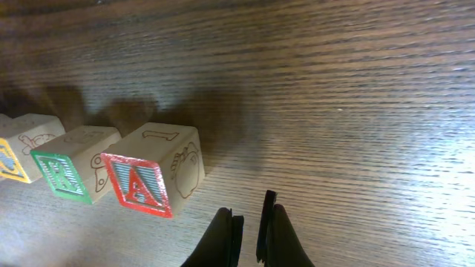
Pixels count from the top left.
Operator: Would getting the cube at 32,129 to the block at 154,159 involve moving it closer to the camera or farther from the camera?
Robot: closer
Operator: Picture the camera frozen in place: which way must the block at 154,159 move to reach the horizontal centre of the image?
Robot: right
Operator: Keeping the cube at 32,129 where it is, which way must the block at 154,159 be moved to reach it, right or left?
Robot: left
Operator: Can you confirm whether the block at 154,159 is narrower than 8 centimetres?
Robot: yes
